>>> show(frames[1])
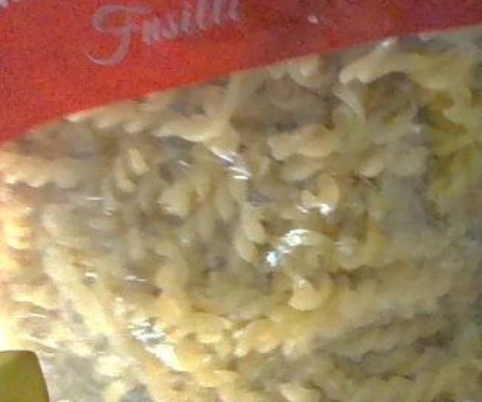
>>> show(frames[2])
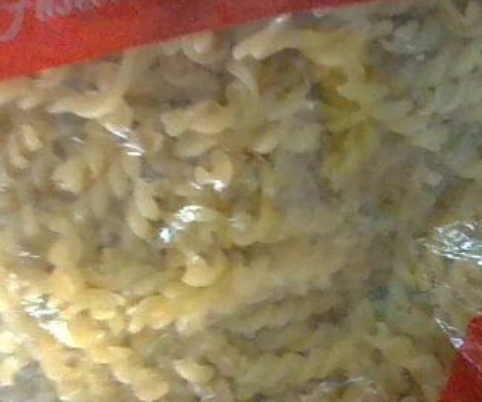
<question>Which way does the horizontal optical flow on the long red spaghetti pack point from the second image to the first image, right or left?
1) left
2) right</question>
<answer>2) right</answer>
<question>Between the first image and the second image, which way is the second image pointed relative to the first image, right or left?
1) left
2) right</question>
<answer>2) right</answer>
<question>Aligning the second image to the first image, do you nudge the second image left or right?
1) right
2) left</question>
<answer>1) right</answer>
